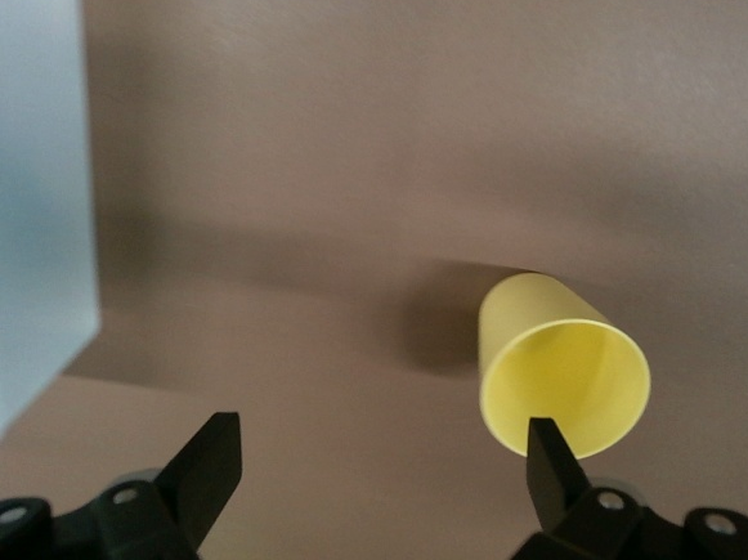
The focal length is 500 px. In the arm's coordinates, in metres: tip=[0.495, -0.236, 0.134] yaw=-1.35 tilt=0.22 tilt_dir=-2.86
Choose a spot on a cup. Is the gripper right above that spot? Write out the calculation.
Cup: pixel (563, 373)
Where the gripper would land: (394, 291)
Error right in the image ~ 0.094 m
Error up in the image ~ -0.041 m
Image right, in the arm's axes = (cos(yaw), sin(yaw)) = (cos(-1.35), sin(-1.35)) = (0.219, -0.976)
Image up, in the arm's axes = (-sin(yaw), cos(yaw)) = (0.976, 0.219)
Move = error right * image right + error up * image up = 0.094 * (0.219, -0.976) + (-0.041) * (0.976, 0.219) = (-0.019, -0.101) m
Target = tip + move = (0.495, -0.236) + (-0.019, -0.101) = (0.476, -0.337) m
Distance to move = sqrt((-0.019)**2 + (-0.101)**2) = 0.103 m
Lined up (within 0.02 m)? 0.103 >= 0.02, so no
